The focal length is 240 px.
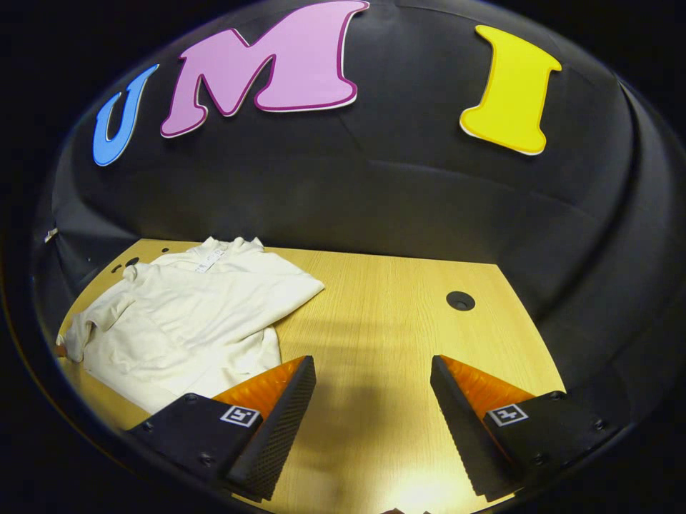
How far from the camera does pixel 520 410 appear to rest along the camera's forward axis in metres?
0.049

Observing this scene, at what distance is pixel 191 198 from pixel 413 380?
0.569m

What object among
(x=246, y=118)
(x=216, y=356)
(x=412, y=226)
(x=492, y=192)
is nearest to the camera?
(x=216, y=356)

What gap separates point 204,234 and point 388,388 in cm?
56.3

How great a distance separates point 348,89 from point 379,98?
0.046m

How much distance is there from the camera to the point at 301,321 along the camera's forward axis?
34.3cm

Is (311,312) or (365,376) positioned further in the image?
(311,312)

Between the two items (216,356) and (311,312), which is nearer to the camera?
(216,356)

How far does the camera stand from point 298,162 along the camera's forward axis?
34.2 centimetres

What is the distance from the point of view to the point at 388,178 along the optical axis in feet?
1.137

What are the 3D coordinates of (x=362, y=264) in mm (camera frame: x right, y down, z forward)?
(40, 18, 473)

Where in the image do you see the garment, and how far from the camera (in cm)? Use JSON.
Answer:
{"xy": [187, 321], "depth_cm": 30.2}

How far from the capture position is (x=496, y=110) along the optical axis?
21.5cm

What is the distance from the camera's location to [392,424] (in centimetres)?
19.0

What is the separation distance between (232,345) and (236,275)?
0.175 metres

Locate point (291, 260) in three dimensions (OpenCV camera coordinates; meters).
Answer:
(-0.111, 0.009, 0.488)

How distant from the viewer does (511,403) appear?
60 millimetres

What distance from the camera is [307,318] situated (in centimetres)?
34.8
